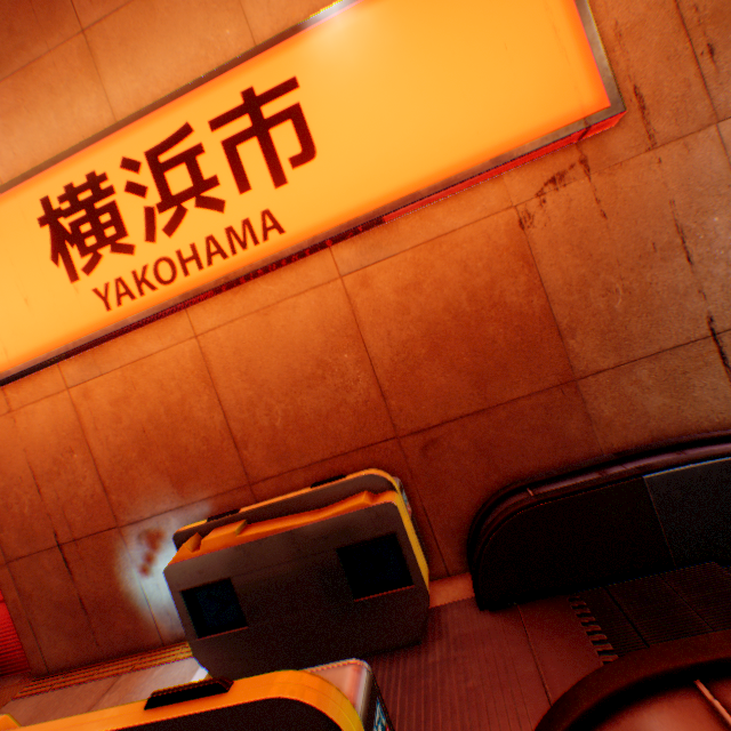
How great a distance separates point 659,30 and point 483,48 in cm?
130

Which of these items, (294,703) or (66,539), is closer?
(294,703)

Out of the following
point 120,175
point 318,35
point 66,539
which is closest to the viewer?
point 318,35

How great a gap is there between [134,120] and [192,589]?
3.97m

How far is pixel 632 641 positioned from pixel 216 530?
9.40ft

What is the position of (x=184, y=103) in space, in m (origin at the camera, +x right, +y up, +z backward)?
(-1.54, 2.22, -3.10)

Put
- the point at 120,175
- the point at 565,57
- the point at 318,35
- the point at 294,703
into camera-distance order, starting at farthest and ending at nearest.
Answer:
the point at 120,175 > the point at 318,35 > the point at 565,57 > the point at 294,703

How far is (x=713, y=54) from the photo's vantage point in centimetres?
266

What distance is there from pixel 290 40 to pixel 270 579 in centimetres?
423

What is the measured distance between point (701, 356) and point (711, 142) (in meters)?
1.59

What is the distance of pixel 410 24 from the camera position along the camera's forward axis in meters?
2.78

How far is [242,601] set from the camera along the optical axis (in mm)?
2811

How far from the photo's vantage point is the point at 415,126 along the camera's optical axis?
2.83 meters

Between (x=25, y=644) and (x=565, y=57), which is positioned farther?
(x=25, y=644)

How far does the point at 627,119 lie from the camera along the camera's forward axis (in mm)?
2777

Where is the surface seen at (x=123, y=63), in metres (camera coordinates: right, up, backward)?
(-2.22, 2.78, -3.36)

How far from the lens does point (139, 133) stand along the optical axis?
10.4 ft

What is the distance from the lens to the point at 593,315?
291 centimetres

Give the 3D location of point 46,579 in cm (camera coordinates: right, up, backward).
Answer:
(-342, -229, -391)

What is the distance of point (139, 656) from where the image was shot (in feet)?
12.1

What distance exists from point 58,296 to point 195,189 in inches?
66.2

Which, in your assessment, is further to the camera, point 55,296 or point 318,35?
point 55,296

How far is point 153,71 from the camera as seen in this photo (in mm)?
3326
